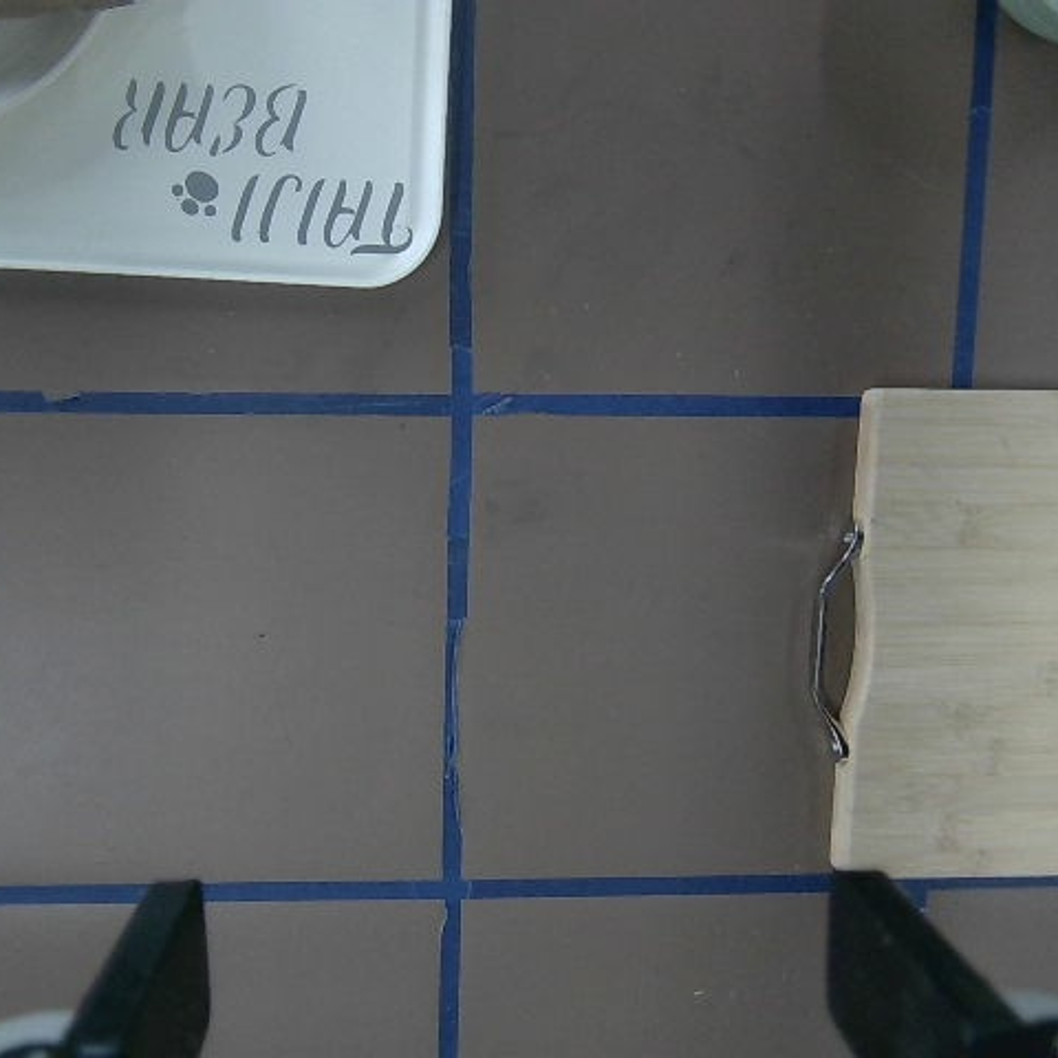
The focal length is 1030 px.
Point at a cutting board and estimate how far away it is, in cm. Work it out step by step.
Pixel: (990, 693)
Edges: (983, 393), (983, 873)
Apparent size = 873 - 393 = 480 px
Physical size ≈ 23.3 cm
Depth = focal length × physical size / apparent size = 1030 × 23.3 / 480 = 50.0 cm
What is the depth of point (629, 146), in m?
0.459
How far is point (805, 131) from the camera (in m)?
0.462
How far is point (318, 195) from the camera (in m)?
0.453
